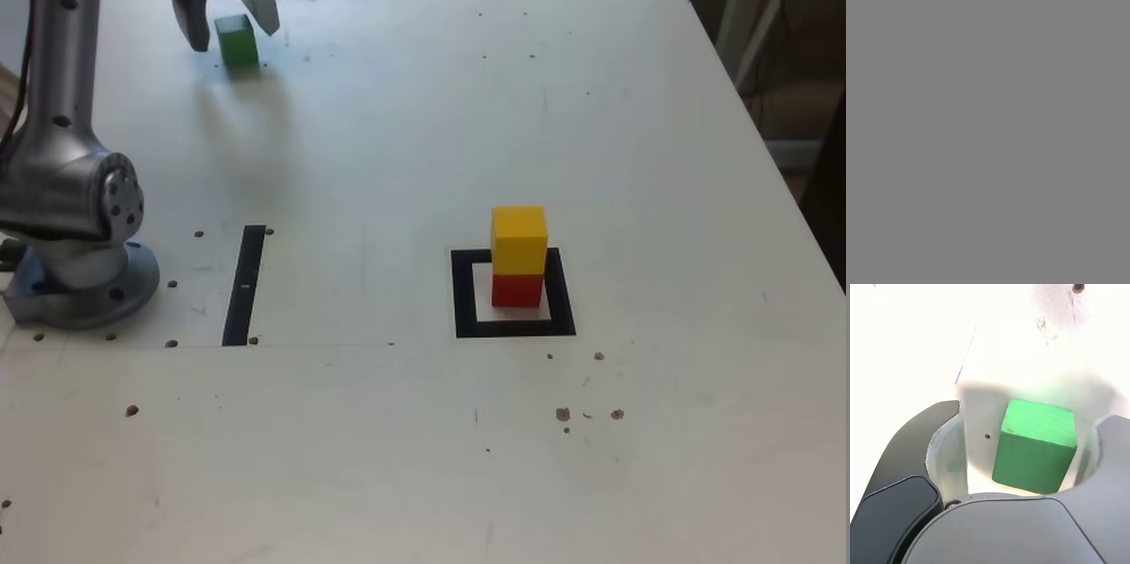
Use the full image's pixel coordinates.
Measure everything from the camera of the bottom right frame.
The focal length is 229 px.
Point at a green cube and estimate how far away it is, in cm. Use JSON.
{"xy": [1034, 447], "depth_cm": 12.4}
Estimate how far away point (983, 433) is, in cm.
17.6
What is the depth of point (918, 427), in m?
0.094
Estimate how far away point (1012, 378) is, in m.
0.146
